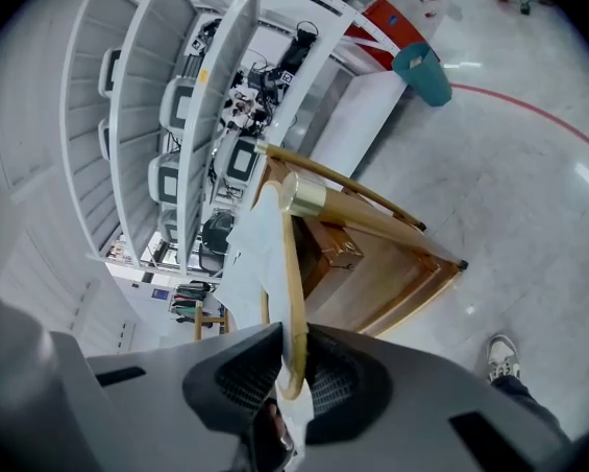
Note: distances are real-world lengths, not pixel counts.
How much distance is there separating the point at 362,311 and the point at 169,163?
3.622 ft

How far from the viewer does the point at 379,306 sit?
0.908ft

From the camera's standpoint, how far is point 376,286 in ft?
0.963

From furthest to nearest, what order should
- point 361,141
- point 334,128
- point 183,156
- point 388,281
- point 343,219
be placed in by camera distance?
point 334,128, point 361,141, point 183,156, point 388,281, point 343,219

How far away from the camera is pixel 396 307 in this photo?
248 mm

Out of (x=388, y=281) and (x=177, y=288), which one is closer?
(x=388, y=281)

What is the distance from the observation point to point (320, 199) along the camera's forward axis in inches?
3.38

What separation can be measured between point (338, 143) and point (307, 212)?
1161 millimetres

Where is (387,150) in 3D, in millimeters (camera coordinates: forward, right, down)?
(831, 563, -522)

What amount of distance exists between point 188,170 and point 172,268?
199.05 inches

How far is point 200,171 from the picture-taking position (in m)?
1.091

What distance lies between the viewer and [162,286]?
3473 millimetres

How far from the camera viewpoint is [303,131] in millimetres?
1220

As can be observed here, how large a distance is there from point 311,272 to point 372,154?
3.679 feet

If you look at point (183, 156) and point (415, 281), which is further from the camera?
point (183, 156)

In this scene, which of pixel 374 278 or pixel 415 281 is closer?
pixel 415 281

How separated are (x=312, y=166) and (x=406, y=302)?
30.6 cm

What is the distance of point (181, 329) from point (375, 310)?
439.7 centimetres

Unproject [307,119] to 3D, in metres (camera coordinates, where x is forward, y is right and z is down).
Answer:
(1.154, 0.108, -0.963)

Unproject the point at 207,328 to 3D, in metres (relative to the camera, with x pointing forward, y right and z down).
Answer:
(3.263, -2.174, 2.302)

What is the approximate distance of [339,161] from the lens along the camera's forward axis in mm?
974

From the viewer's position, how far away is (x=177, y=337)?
2700 mm

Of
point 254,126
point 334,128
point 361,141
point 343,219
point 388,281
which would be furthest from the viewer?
point 334,128
